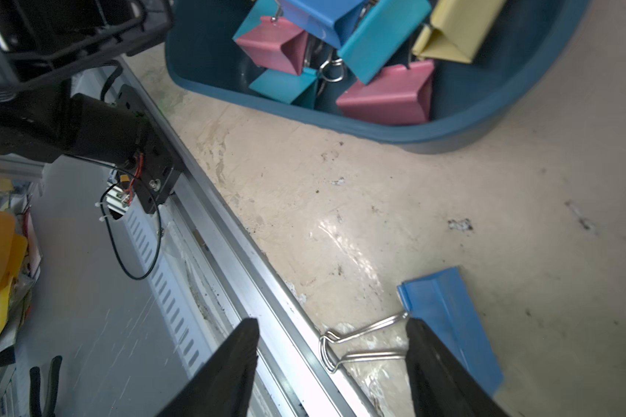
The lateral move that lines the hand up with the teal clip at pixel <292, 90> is 3.0 cm to the left.
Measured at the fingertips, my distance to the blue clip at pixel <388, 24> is 14.5 cm.
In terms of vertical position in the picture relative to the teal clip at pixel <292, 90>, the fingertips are further down.
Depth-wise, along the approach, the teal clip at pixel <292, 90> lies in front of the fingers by 13.0 cm.
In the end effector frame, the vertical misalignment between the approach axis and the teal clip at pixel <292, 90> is 7.0 cm up.
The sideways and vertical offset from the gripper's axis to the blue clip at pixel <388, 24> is 2.9 cm to the right and 10.4 cm up.
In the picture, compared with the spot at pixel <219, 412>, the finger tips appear higher.
